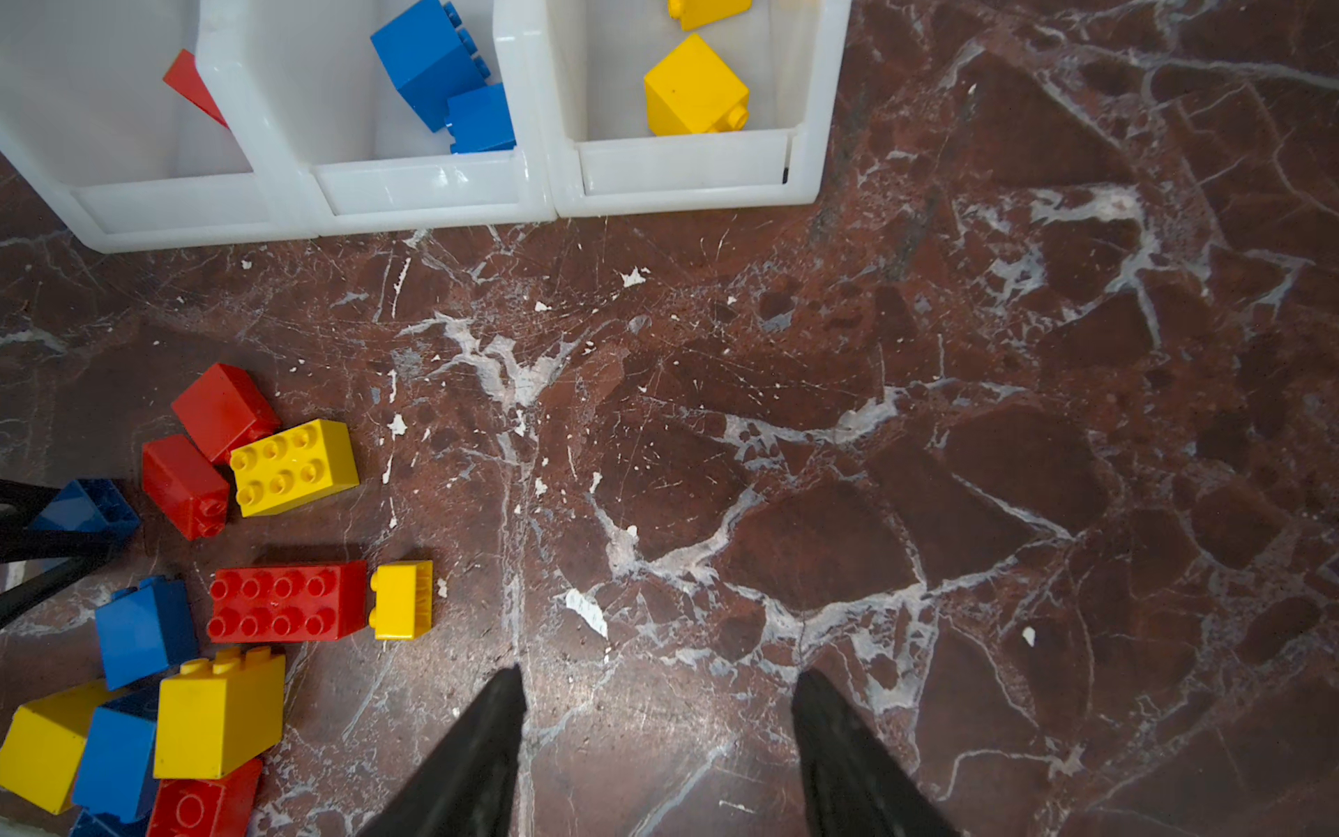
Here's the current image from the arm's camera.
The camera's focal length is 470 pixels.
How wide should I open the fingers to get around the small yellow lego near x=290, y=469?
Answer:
About 35 mm
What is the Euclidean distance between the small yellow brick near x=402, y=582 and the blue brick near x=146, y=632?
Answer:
About 132 mm
